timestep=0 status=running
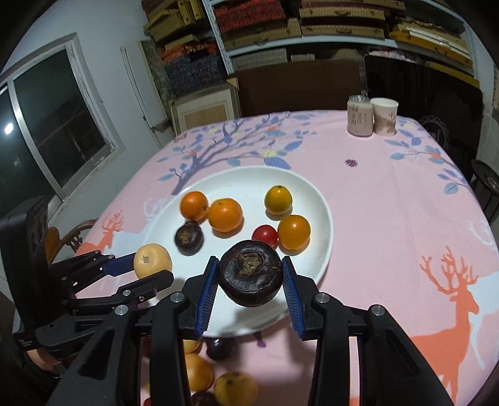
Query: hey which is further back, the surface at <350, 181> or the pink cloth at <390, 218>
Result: The surface at <350, 181>.
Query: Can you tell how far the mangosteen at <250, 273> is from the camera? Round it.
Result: 11 centimetres.
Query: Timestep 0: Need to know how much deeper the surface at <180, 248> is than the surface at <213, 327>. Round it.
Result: 9 centimetres.
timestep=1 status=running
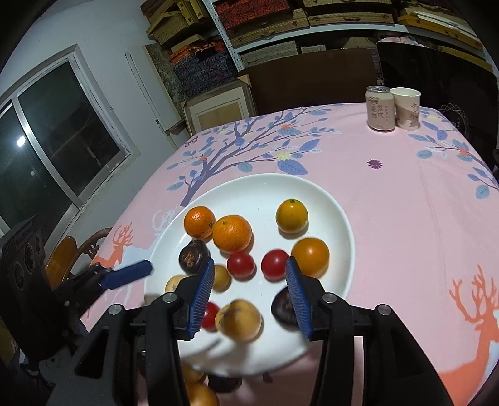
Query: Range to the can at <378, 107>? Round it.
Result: 28 centimetres.
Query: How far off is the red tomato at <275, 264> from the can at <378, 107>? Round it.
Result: 36 centimetres.
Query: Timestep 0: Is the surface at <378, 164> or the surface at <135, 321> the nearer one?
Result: The surface at <135, 321>.
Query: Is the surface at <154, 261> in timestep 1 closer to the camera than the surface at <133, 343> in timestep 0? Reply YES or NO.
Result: NO.
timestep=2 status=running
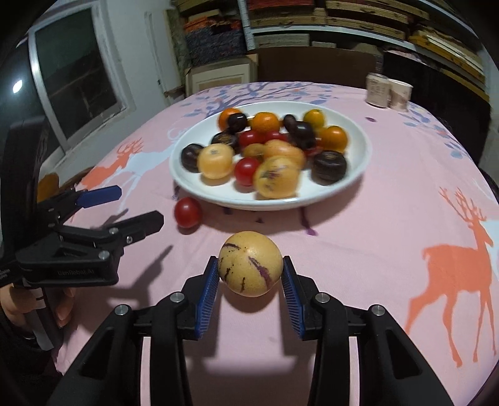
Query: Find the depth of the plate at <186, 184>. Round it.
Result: 18 centimetres.
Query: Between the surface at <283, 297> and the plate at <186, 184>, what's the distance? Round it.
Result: 14 centimetres.
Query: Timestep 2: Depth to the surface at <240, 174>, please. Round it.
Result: 19 centimetres.
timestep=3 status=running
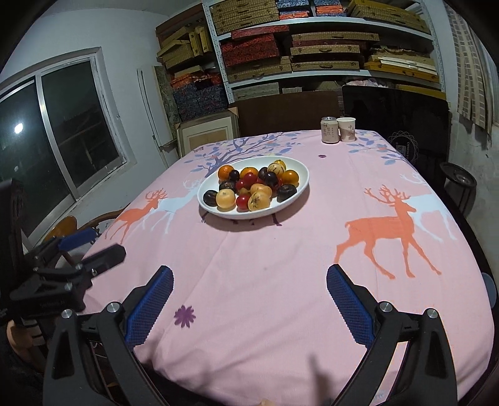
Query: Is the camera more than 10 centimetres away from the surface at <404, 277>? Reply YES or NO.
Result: YES.
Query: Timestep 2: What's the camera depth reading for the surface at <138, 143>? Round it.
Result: 35 centimetres.
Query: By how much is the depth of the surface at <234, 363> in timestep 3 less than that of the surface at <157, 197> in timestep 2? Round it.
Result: 7 centimetres.
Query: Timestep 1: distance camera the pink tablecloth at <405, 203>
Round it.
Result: 19 centimetres.
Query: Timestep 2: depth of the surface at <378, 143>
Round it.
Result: 25 centimetres.
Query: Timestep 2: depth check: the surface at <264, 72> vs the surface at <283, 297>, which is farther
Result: The surface at <264, 72>.
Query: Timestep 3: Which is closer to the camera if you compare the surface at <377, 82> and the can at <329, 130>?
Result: The can at <329, 130>.
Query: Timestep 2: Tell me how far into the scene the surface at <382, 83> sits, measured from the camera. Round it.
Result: 31 centimetres.
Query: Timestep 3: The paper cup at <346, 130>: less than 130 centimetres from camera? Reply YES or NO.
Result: YES.
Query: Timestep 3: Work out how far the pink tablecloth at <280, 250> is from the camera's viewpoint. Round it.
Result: 29 centimetres.
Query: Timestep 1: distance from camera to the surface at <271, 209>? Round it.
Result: 26 centimetres.
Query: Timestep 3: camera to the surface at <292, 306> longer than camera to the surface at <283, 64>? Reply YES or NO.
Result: NO.
